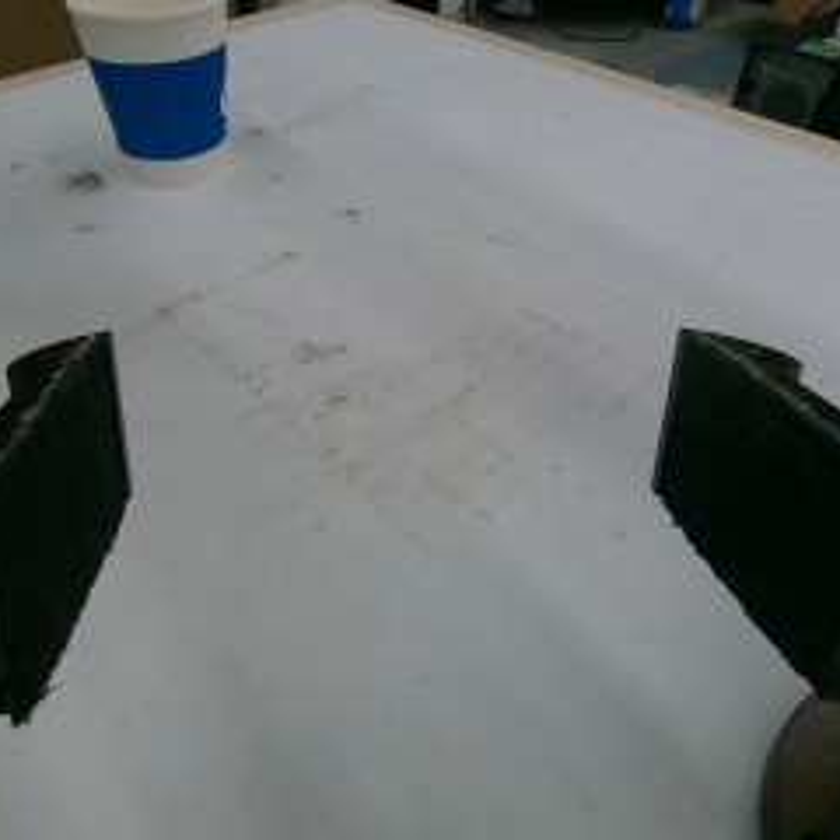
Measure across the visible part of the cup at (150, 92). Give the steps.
Real size ≈ 6.3 cm
Endpoints: (99, 92), (222, 92)
Apparent size = 222 - 99 = 123 px
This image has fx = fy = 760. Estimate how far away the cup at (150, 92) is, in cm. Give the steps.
Distance = focal length · real size / apparent size = 760 · 6.3 / 123 = 38.9 cm
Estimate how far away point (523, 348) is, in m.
0.308
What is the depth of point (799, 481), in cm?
7.9
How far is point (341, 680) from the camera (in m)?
0.206
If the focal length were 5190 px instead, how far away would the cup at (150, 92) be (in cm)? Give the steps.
Distance = focal length · real size / apparent size = 5190 · 6.3 / 123 = 265.8 cm
